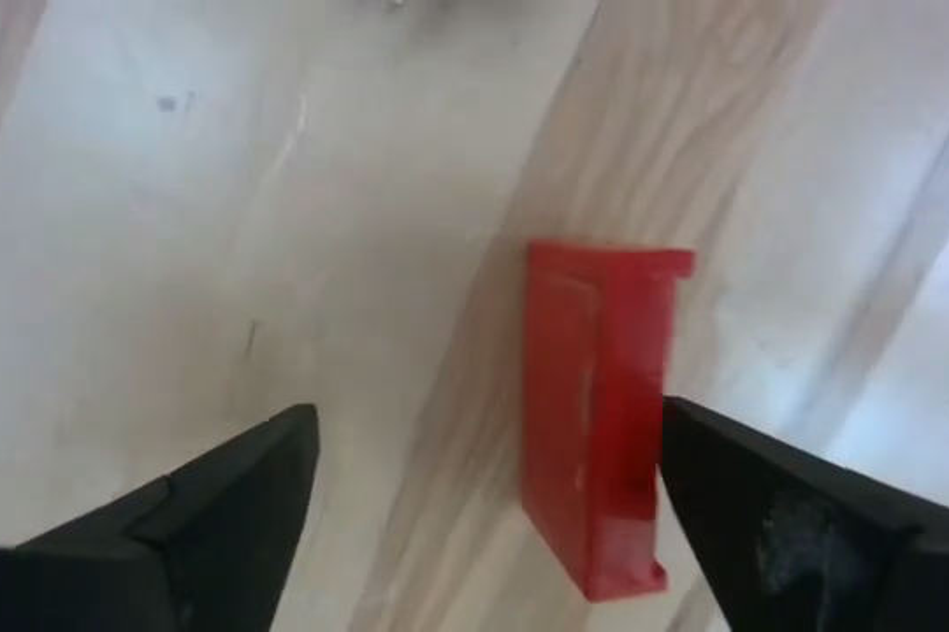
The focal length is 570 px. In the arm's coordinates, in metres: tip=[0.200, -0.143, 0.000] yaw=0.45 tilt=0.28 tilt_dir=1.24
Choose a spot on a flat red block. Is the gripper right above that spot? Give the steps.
Flat red block: at (605, 413)
Where the gripper would land: (473, 398)
Offset right in the picture ≈ 0.013 m
Offset up in the picture ≈ 0.007 m, ignoring height (the point only appears below the landing spot because of the viewpoint)
Picture right, in the arm's axes = (cos(yaw), sin(yaw)) = (cos(0.45), sin(0.45)) = (0.900, 0.435)
Picture up, in the arm's axes = (-sin(yaw), cos(yaw)) = (-0.435, 0.900)
Move = offset right × picture right + offset up × picture up = 0.013 × (0.900, 0.435) + 0.007 × (-0.435, 0.900) = (0.009, 0.012) m
Goal = tip + move = (0.200, -0.143) + (0.009, 0.012) = (0.209, -0.131) m
Length of the move = √(0.009² + 0.012²) = 0.015 m
Lined up (within 0.02 m)? 0.015 < 0.02, so yes
